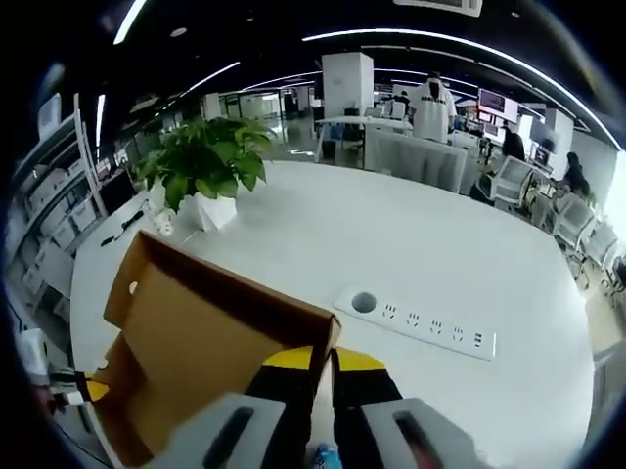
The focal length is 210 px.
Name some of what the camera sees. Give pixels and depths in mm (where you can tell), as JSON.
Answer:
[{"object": "power strip", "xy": [416, 319], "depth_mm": 295}, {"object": "lid", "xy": [195, 332]}]

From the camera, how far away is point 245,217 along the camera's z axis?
55.6 centimetres

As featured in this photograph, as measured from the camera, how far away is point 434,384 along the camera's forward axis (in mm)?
211

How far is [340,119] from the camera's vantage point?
2.896m

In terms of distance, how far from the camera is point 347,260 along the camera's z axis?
0.409 metres

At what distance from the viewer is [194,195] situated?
16.45 inches

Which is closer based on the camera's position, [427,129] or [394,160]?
[394,160]

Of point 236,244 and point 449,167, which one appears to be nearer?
point 236,244

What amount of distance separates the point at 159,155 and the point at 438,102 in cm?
243.2

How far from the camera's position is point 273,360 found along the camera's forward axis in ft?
0.294

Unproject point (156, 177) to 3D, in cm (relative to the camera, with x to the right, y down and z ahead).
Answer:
(-41.8, -18.6, 36.5)

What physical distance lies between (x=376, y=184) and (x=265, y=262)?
486 millimetres

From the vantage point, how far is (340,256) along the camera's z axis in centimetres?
41.7

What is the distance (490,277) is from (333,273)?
35.0 centimetres

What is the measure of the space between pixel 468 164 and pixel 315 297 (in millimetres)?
2708

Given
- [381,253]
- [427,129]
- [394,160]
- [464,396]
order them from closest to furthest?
[464,396]
[381,253]
[394,160]
[427,129]

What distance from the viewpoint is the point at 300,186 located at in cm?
69.5

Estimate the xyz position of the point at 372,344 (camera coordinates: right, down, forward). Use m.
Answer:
(0.071, 0.135, 0.273)
